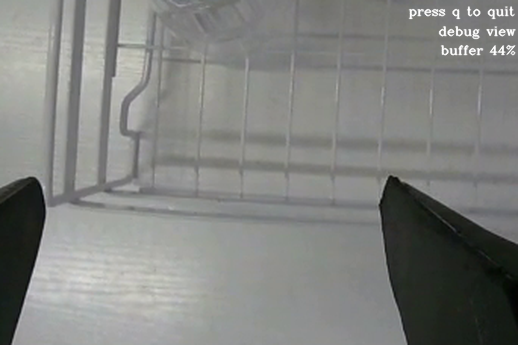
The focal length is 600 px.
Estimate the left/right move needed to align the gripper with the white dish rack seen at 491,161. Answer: 0.166 m to the right
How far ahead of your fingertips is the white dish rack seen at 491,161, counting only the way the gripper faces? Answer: 0.138 m
